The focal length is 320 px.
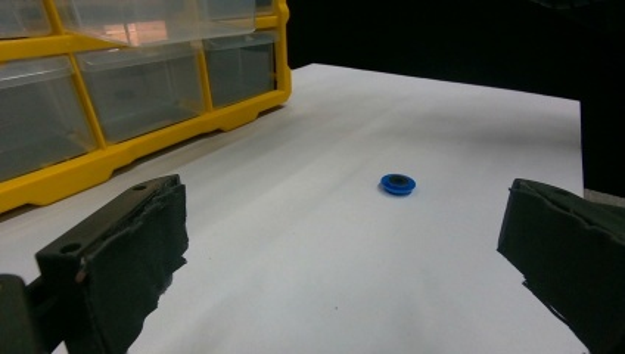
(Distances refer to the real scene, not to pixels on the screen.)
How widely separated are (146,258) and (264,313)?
115 millimetres

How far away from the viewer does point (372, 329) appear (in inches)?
6.46

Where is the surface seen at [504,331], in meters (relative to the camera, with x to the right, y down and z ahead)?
(0.099, 0.079, 0.164)

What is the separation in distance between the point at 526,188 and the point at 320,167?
23.4 centimetres

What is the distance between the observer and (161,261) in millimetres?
78

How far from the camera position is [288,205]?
257 millimetres

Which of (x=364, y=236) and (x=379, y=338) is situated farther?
(x=364, y=236)

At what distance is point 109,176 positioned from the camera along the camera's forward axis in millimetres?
292

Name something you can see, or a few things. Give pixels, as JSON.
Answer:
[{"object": "small blue ring", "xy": [398, 183]}]

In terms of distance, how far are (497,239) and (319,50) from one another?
2.296 feet

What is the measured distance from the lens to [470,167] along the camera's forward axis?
1.020 feet

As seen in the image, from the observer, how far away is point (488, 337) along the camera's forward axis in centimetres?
16.1

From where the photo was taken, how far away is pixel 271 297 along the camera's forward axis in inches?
7.16

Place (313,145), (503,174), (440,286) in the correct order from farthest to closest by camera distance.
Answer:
(313,145), (503,174), (440,286)

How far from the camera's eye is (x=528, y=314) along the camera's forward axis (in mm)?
172

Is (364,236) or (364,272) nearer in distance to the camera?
(364,272)

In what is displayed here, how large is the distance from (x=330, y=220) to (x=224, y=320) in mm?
104

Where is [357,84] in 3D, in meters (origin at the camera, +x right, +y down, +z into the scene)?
(0.080, -0.165, 0.571)
